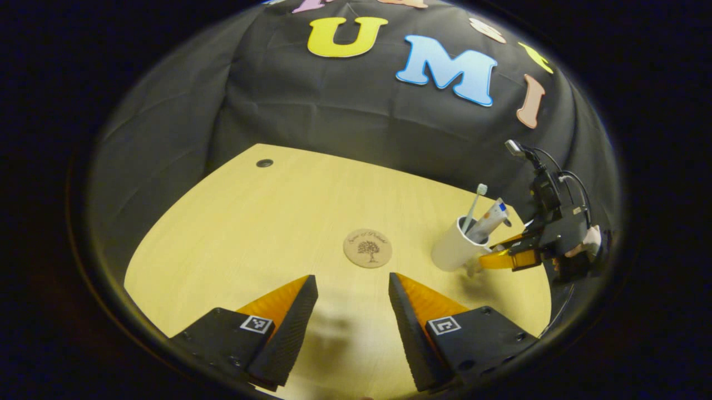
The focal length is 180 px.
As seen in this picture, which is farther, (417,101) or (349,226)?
(417,101)

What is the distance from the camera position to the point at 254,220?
1.130 ft

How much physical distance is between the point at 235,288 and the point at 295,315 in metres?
0.228

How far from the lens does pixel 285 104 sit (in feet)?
2.077

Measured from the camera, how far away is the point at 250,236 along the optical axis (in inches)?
12.16

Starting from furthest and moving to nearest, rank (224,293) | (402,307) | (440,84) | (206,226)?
(440,84)
(206,226)
(224,293)
(402,307)

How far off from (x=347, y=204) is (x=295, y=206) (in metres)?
0.131

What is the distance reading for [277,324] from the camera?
7.1cm

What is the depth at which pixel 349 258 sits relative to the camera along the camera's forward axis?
1.052 ft

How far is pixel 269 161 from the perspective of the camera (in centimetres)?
54.4

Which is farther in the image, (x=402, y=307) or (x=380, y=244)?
(x=380, y=244)

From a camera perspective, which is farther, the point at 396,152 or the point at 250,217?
the point at 396,152

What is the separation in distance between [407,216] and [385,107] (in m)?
0.498

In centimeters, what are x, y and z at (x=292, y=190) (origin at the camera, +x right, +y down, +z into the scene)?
(-16.8, -4.0, 45.1)

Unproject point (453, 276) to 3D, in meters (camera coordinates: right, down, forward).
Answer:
(0.216, 0.184, 0.323)

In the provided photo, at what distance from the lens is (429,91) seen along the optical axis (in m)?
0.530

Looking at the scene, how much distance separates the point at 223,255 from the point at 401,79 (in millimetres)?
833

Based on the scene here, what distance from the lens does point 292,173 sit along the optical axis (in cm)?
51.6

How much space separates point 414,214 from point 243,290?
1.481ft

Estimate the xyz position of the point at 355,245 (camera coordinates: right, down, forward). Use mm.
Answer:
(-1, 96, 348)

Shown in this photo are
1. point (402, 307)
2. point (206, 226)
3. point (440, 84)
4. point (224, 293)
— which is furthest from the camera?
point (440, 84)

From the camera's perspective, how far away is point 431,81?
0.499 m

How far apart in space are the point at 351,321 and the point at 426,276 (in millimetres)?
180
